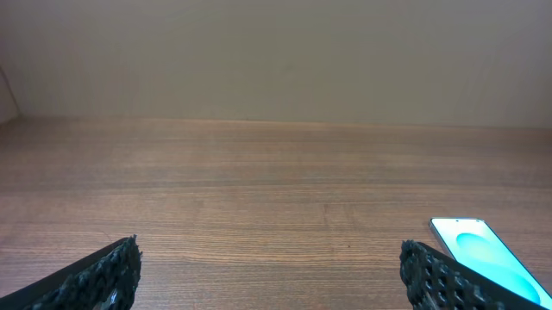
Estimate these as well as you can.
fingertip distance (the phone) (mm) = 327
